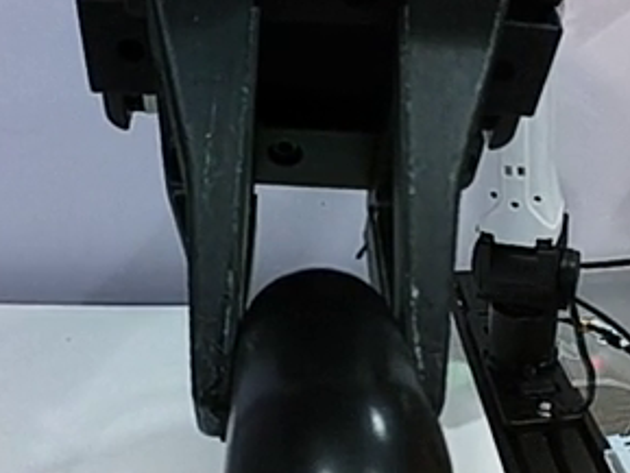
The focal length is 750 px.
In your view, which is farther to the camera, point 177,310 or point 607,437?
point 177,310

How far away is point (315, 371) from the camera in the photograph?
0.090 meters

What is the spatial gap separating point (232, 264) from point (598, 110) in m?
0.787

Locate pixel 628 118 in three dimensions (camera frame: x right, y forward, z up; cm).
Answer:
(36.4, 80.7, 13.0)

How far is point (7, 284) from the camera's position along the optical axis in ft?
2.920

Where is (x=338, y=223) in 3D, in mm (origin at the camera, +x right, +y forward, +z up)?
(27, 836, 15)

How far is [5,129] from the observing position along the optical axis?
0.822 metres

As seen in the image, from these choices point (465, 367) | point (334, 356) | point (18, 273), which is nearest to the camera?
point (334, 356)

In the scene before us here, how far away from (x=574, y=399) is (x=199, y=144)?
1.844ft

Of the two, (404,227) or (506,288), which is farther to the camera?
(506,288)

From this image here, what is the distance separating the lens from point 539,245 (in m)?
0.570

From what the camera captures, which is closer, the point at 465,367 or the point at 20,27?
the point at 465,367

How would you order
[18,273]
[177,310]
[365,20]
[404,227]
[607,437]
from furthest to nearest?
[18,273] > [177,310] > [607,437] > [365,20] > [404,227]

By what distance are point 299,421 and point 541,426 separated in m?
0.547

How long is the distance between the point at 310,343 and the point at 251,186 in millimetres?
28

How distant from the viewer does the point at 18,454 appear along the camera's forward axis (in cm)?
56.9

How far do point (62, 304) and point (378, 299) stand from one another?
85.7 cm

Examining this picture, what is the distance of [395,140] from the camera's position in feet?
0.390

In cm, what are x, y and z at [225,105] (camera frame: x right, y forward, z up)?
(-1.4, 11.4, 2.0)

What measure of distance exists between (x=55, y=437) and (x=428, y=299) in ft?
1.834

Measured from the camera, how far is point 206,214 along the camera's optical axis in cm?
10.9

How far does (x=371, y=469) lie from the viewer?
0.078 meters

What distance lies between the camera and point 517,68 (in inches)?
6.39
